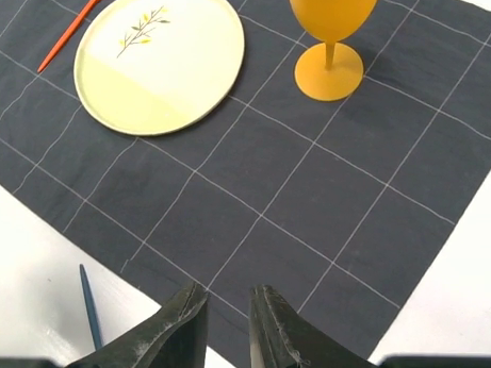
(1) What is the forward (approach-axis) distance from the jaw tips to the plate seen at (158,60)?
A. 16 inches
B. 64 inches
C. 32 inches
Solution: A.
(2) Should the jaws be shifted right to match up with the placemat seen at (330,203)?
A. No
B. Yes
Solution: B.
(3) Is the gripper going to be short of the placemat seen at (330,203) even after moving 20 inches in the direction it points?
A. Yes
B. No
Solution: B.
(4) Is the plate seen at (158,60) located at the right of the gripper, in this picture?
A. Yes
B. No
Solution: B.
